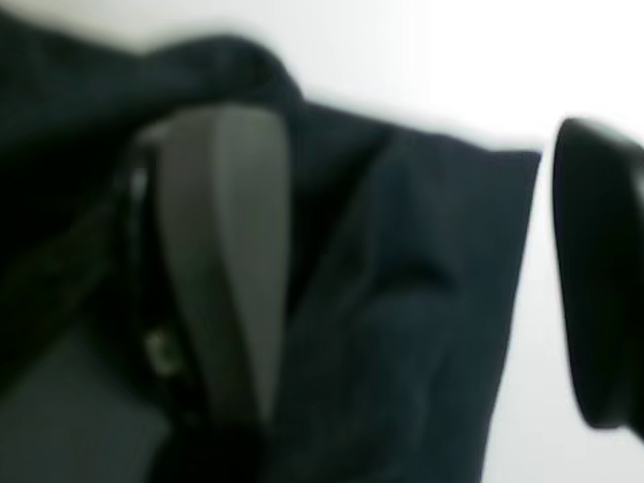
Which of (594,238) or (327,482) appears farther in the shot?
(327,482)

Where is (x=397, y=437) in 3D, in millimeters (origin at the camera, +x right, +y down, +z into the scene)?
(18, 46, 175)

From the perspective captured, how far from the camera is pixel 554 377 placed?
0.195 meters

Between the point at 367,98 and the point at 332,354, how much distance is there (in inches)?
3.63

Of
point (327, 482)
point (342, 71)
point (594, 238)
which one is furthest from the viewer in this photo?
point (342, 71)

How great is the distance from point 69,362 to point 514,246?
0.466 feet

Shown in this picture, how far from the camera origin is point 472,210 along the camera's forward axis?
19.9cm

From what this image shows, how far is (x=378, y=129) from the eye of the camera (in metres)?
0.219

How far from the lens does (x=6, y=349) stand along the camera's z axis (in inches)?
2.96

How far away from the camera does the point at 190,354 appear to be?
0.300 feet

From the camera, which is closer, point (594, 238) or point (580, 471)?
point (594, 238)

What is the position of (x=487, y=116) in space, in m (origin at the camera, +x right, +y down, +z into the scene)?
(0.053, -0.040, 0.227)

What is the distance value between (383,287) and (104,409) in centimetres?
10.7

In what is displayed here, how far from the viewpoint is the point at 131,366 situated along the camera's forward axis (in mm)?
88

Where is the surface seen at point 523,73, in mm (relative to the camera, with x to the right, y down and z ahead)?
(65, -54, 230)

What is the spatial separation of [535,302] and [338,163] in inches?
2.53

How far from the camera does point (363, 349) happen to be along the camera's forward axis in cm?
17.8

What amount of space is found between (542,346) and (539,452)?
3.0cm

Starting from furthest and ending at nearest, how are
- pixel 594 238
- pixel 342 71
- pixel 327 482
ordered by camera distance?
pixel 342 71, pixel 327 482, pixel 594 238

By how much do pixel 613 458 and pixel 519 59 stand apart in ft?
0.409

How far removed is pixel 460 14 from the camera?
0.238m

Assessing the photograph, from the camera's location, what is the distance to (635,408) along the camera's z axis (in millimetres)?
85
